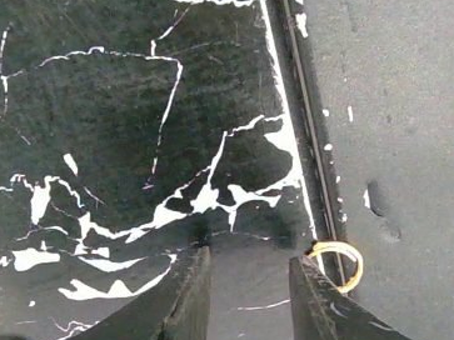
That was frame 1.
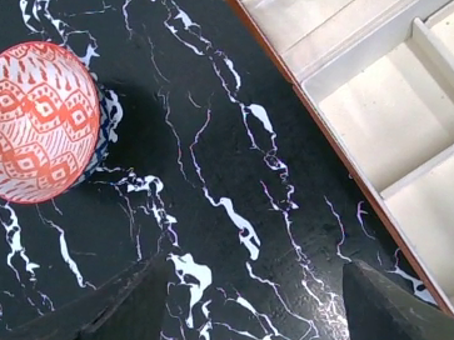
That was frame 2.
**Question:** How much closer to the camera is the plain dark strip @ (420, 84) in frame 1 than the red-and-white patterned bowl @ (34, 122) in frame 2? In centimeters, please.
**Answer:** 26.1cm

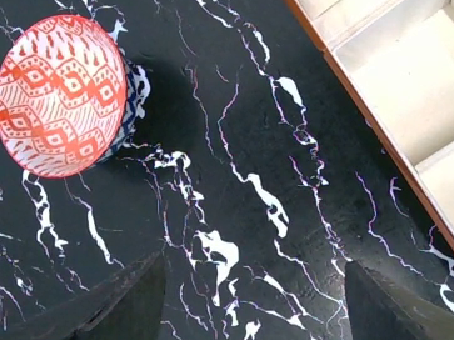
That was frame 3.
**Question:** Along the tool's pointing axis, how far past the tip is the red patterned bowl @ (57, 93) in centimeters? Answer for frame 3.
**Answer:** 23.6cm

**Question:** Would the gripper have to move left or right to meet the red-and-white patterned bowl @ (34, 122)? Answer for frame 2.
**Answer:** left

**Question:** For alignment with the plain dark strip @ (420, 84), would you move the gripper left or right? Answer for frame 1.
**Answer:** right

